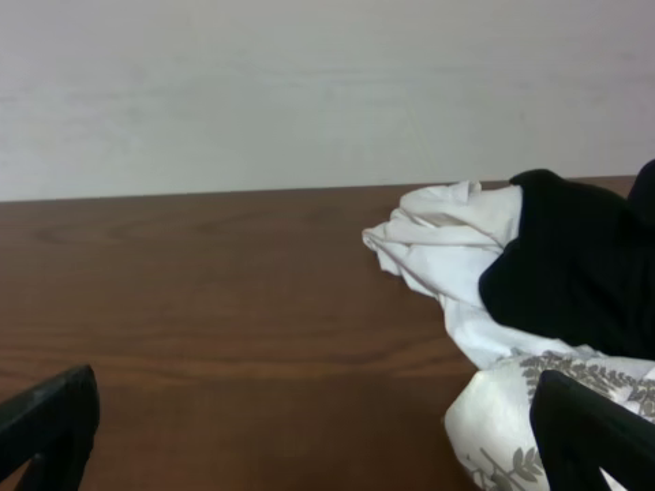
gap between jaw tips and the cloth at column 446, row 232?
The gap between the jaw tips and the cloth at column 446, row 232 is about 31.2 centimeters.
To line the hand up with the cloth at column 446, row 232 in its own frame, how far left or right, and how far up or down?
To line the gripper up with the cloth at column 446, row 232 in its own frame, it should move 11.3 centimeters right and 7.9 centimeters down.
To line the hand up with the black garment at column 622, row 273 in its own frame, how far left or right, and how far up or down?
To center the black garment at column 622, row 273 on the tool axis, the gripper moves 22.5 centimeters right and 8.2 centimeters down.
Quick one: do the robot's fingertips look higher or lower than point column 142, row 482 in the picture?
In the picture, the robot's fingertips appear higher than point column 142, row 482.
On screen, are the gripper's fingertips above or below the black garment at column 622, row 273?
In the 2D image, the gripper's fingertips are below the black garment at column 622, row 273.
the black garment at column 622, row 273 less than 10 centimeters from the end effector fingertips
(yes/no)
No
